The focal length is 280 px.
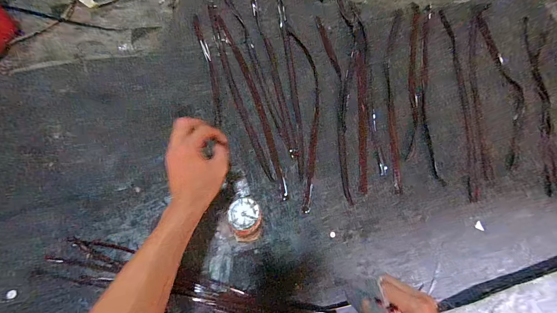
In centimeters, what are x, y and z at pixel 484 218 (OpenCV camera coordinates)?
(43.8, 13.1, 58.4)

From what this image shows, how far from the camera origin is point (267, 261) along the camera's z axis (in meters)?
0.544

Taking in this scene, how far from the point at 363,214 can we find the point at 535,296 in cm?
35.5

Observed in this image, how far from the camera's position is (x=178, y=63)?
63.5 cm

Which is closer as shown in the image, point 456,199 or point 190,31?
point 456,199

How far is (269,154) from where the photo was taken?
0.596 metres

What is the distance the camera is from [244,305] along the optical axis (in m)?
0.517

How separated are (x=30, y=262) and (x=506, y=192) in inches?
36.90

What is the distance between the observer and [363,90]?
655 millimetres

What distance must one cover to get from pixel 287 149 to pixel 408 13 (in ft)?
1.621

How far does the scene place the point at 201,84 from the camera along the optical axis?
622mm

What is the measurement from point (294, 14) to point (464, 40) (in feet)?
1.413

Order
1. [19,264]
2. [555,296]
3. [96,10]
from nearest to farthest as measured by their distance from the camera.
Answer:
[19,264] → [555,296] → [96,10]

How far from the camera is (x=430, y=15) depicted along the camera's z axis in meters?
0.717

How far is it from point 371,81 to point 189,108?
1.405 ft

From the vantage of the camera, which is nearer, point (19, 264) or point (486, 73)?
point (19, 264)

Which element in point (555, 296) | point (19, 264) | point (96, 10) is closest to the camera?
point (19, 264)

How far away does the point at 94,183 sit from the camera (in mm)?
523

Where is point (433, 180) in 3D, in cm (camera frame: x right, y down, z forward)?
(34.2, 5.2, 60.9)

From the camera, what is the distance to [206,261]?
0.518 meters

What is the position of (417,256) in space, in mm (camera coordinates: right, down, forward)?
(288, 206, 568)

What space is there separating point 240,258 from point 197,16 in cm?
59.4
